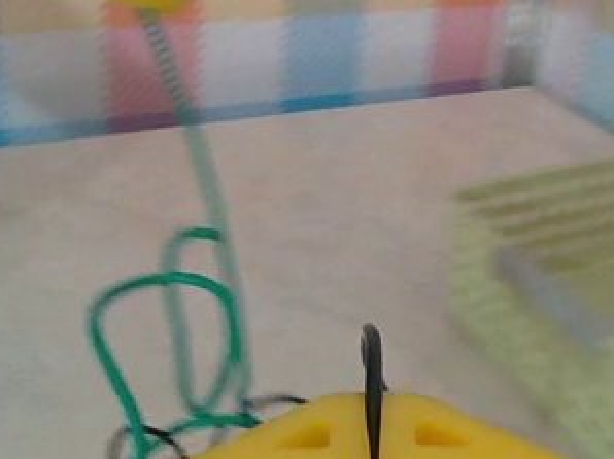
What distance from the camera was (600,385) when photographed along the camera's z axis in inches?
14.94

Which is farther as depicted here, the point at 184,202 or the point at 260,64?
the point at 260,64

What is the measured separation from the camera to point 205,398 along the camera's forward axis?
1.431ft

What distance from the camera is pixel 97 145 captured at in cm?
67.6

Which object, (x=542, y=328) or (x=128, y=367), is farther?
(x=128, y=367)

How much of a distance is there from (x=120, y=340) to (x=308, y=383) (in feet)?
0.359

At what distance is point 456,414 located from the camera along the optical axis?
0.085 metres

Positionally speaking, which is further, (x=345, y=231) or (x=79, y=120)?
(x=79, y=120)

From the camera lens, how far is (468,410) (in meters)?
0.437

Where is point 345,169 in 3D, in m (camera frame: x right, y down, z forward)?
(0.032, -0.050, 0.666)

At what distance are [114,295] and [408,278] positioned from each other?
18.6 cm

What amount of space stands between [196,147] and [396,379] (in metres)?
0.305

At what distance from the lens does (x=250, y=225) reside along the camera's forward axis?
58.4 cm

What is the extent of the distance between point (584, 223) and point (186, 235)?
0.269 meters

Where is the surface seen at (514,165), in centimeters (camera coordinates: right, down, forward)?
(18.0, -5.6, 69.3)

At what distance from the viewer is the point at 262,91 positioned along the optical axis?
807 millimetres

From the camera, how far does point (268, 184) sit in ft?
2.090

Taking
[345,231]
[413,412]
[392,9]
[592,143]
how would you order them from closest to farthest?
[413,412] < [345,231] < [592,143] < [392,9]

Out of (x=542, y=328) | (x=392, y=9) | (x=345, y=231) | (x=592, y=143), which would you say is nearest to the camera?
(x=542, y=328)

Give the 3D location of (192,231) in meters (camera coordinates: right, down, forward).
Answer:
(-0.078, 0.000, 0.569)

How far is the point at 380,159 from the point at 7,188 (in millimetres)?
293

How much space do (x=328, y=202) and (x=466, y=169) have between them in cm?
13.8

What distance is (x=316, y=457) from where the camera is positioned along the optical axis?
7.8 centimetres
